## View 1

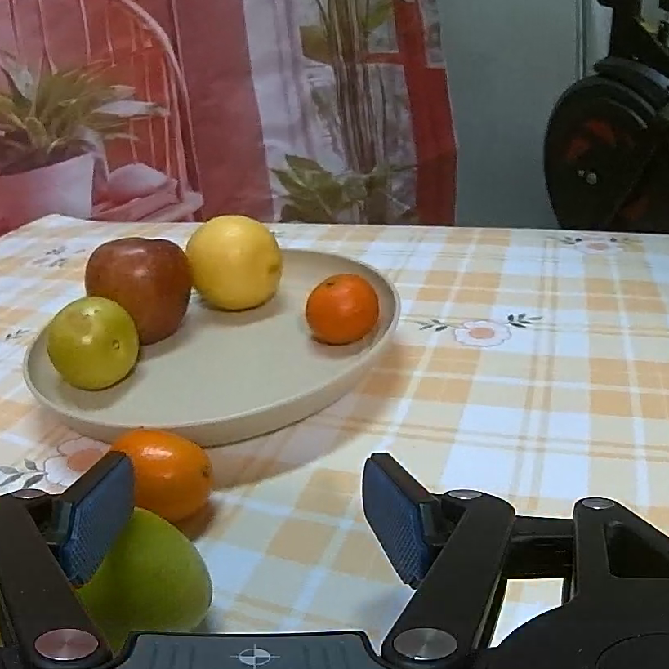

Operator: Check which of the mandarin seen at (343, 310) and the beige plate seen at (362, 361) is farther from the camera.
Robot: The mandarin
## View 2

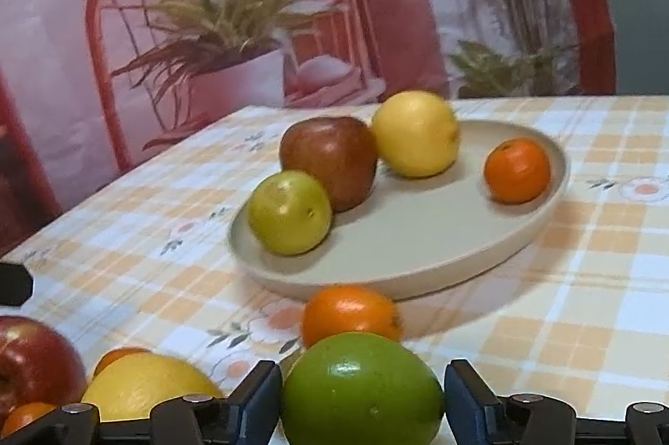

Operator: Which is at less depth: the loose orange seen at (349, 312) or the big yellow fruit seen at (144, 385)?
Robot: The big yellow fruit
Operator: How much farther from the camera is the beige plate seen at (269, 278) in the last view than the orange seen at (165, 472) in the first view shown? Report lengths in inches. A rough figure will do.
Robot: 2 inches
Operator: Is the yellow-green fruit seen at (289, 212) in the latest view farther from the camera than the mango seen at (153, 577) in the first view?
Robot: Yes
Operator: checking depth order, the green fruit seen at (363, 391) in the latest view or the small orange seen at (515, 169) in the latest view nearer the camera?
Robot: The green fruit
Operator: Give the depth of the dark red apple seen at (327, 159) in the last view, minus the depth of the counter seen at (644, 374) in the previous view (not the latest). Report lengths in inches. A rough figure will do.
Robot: 3 inches
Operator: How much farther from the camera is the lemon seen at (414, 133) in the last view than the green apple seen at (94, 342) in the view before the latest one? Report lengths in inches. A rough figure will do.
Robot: 2 inches
